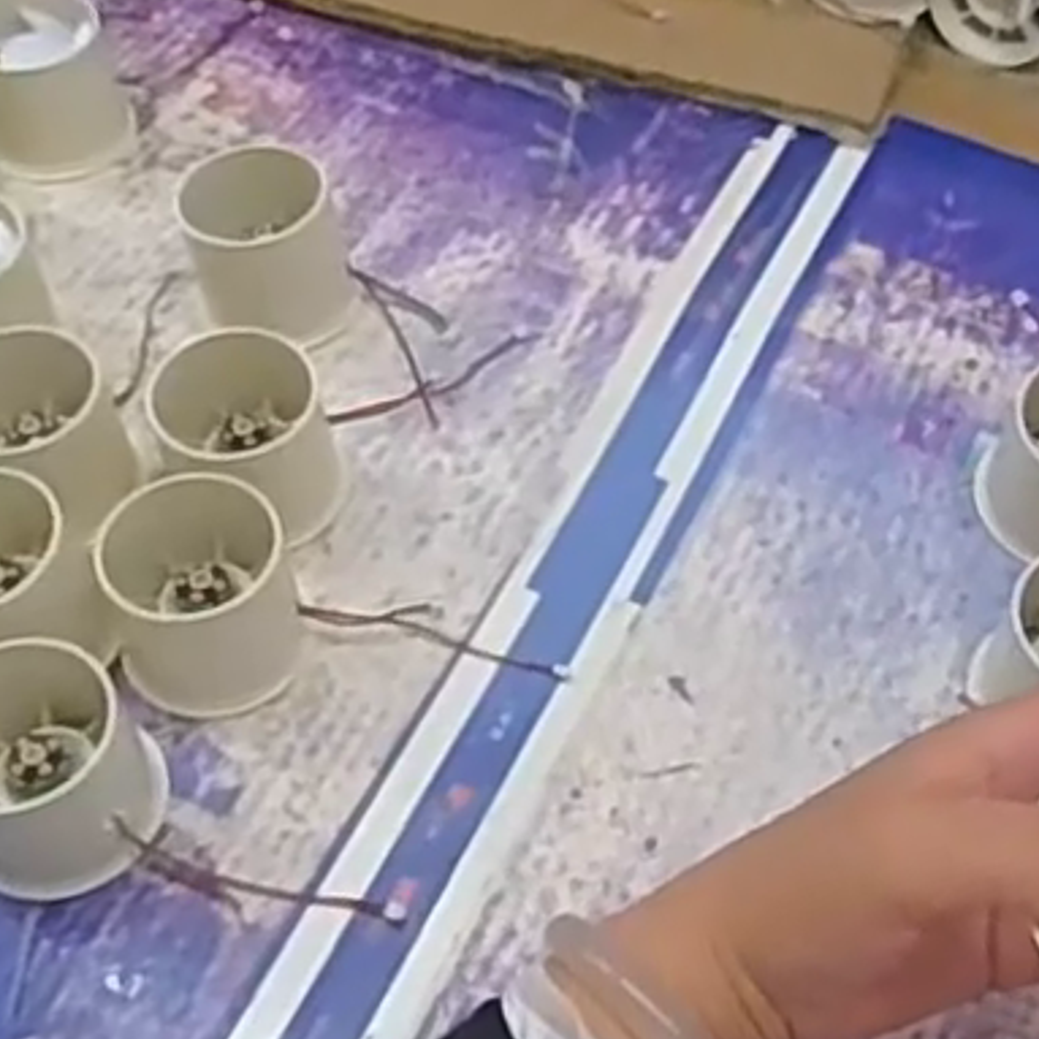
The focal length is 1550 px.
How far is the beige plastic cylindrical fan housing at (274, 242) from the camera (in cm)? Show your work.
Opposite edges: (264, 142), (264, 331)
Physical size ~ 6.4 cm
Size in the image = 331 - 142 = 189 px
Depth = focal length * physical size / size in the image = 1550 * 6.4 / 189 = 52.5 cm
